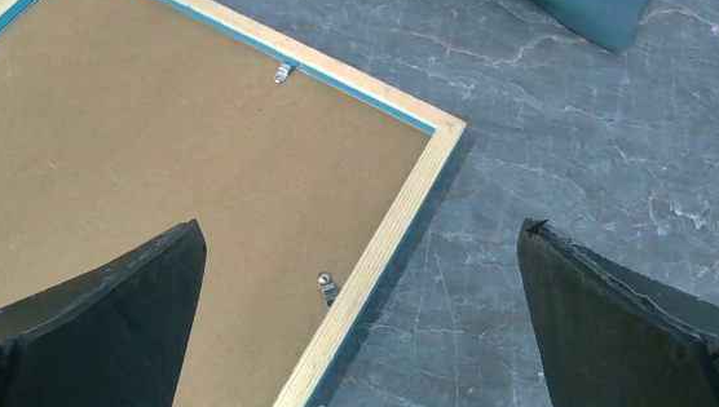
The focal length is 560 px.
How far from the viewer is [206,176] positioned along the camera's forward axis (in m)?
0.35

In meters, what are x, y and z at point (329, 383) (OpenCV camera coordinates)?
(-0.017, 0.098, 0.312)

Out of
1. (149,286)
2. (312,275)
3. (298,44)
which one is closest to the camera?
(149,286)

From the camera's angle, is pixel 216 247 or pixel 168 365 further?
pixel 216 247

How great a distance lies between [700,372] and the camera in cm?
7.0

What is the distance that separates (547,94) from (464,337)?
17.9 centimetres

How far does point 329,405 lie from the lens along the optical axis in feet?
1.01

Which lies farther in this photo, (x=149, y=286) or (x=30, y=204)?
(x=30, y=204)

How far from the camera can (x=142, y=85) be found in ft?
1.22

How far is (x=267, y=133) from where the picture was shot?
0.36 metres

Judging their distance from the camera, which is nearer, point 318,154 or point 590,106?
point 318,154

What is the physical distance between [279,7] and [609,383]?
0.38 m

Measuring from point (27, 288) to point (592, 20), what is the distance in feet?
1.33

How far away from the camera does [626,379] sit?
9.0cm

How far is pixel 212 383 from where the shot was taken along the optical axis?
30.3cm

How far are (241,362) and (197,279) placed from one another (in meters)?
0.18

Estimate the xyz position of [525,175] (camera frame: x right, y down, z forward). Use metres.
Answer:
(0.108, -0.019, 0.361)

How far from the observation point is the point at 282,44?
38.0cm

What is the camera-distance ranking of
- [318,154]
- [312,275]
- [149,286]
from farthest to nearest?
[318,154] → [312,275] → [149,286]

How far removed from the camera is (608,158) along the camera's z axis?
1.200 feet

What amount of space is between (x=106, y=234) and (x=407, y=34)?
24.4 centimetres

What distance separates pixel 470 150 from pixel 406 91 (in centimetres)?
6.1

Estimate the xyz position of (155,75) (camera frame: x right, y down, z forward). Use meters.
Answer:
(-0.138, -0.087, 0.376)
